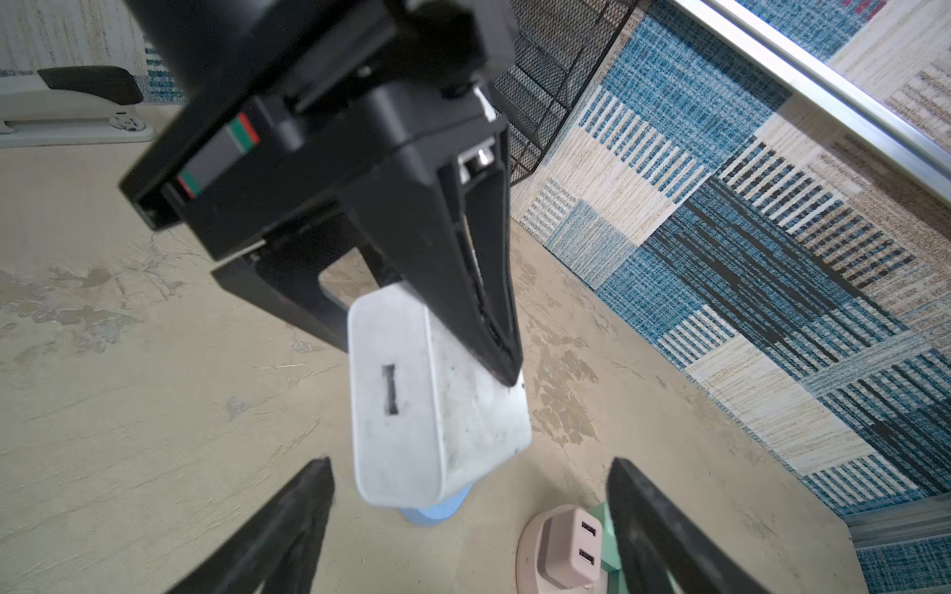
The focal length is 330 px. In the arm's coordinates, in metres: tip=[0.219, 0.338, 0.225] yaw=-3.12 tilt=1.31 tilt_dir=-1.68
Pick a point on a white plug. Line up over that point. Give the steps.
White plug: at (438, 412)
Where the gripper would land: (472, 485)
Error right in the image: about -0.018 m
Error up in the image: about 0.009 m
Image right, in the arm's axes = (cos(yaw), sin(yaw)) = (cos(-3.12), sin(-3.12)) = (-1.000, -0.022)
Image up, in the arm's axes = (-sin(yaw), cos(yaw)) = (0.022, -1.000)
Move = error right * image right + error up * image up = -0.018 * (-1.000, -0.022) + 0.009 * (0.022, -1.000) = (0.018, -0.009) m
Target = tip + move = (0.219, 0.338) + (0.018, -0.009) = (0.237, 0.329) m
Distance to move = sqrt(0.018^2 + (-0.009)^2) = 0.02012 m
Already lined up (within 0.02 m)? 0.02012 >= 0.02, so no
